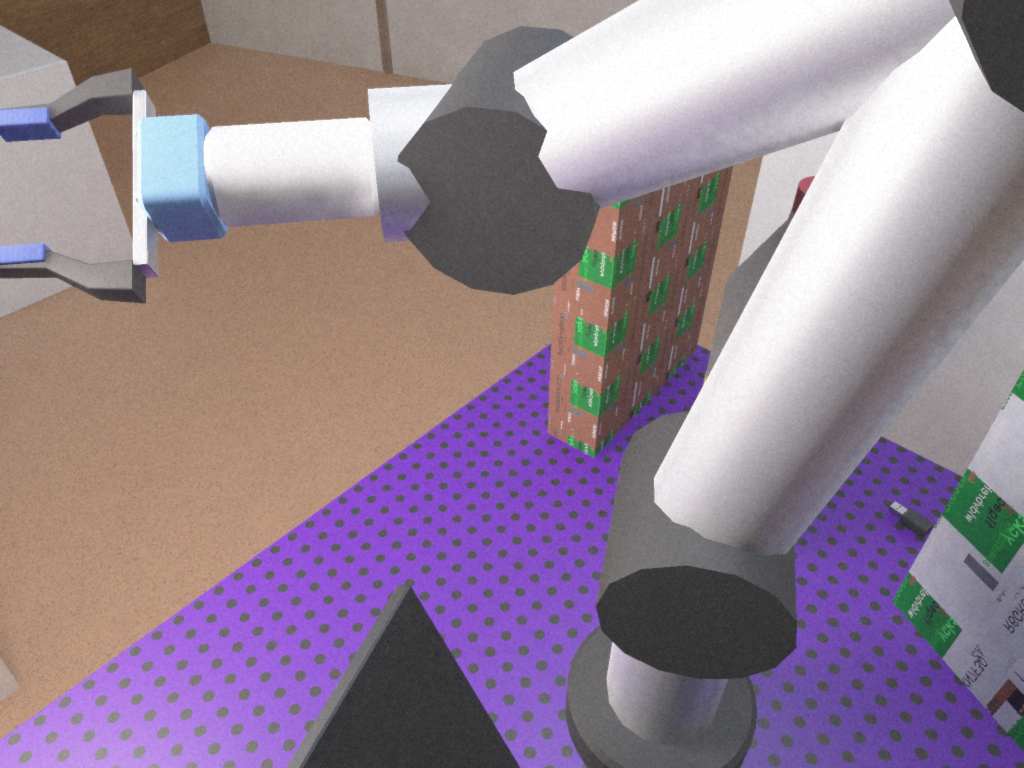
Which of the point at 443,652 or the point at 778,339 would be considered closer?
the point at 778,339

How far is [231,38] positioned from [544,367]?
3.425 m

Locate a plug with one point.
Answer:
[911, 519]

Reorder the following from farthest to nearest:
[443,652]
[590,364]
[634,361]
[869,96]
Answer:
[634,361] → [590,364] → [443,652] → [869,96]

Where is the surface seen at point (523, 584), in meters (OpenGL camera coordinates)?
(0.009, -0.158, -0.632)

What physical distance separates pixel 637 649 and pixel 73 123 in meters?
0.383

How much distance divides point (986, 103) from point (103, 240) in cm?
239.4

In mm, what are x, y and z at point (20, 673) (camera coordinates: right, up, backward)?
(-844, -497, -1373)

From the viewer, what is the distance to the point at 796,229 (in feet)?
0.951

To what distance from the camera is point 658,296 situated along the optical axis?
69.1 centimetres

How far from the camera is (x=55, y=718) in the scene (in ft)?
1.809

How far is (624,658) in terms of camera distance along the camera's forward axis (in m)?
0.474

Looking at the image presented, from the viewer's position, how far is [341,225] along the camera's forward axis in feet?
8.092

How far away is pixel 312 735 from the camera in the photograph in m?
0.338

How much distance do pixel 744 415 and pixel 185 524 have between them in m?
1.515

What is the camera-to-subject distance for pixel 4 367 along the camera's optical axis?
1.969 metres

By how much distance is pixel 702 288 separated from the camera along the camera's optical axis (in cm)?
77.6

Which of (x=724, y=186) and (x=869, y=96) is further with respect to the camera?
(x=724, y=186)
